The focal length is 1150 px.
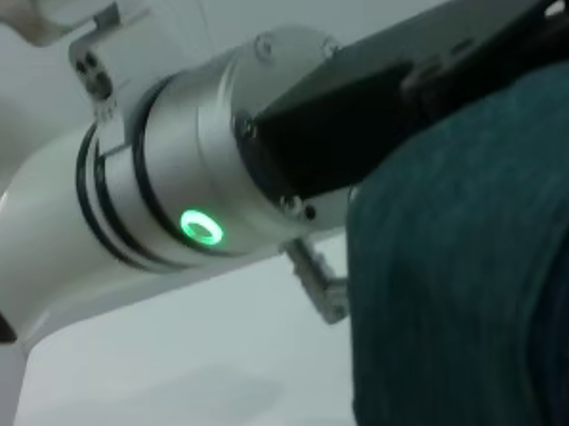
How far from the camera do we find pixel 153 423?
2.066 feet

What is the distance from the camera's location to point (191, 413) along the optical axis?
627 mm

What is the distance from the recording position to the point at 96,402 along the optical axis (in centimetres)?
67.5

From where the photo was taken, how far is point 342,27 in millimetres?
1250

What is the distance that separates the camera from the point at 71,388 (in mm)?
702

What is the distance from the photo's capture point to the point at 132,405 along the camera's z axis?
656mm

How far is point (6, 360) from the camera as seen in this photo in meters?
1.323

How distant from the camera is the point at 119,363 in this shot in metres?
0.716
